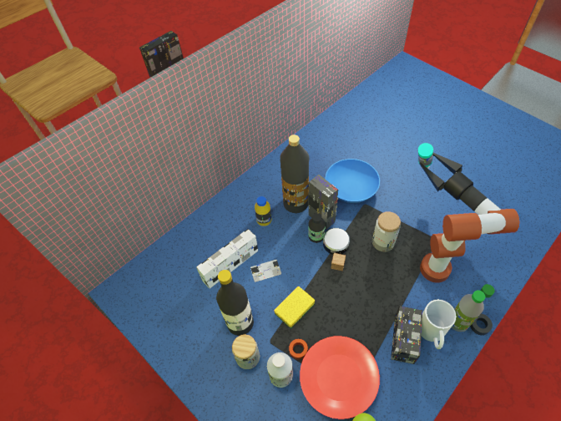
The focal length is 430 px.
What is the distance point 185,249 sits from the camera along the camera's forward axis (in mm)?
1410

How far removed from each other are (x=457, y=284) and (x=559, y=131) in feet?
2.78

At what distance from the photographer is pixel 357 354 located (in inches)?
46.19

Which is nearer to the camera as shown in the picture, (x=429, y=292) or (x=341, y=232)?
(x=429, y=292)

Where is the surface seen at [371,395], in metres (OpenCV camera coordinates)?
(0.236, 0.477, 1.104)

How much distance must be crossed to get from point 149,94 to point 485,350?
1677 millimetres

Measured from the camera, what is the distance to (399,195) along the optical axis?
149.1cm

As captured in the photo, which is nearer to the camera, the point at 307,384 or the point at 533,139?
the point at 307,384

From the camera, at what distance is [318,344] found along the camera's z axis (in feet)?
3.89

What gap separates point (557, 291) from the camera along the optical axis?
196.1 cm

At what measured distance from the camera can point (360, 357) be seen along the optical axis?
1168 millimetres

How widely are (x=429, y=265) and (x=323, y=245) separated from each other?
331mm

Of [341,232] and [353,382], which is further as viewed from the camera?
[341,232]

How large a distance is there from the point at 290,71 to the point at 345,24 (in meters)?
0.29

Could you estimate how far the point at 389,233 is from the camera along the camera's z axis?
1.27m

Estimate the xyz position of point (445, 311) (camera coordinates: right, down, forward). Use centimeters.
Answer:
(45.8, 28.0, 117.8)

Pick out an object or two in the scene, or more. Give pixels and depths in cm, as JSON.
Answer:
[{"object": "can", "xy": [336, 240], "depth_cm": 135.6}, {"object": "bowl", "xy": [353, 180], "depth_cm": 153.6}, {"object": "jar", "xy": [245, 352], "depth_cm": 110.7}, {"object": "bottle", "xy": [263, 211], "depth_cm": 138.2}]

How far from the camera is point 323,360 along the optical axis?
1177 mm
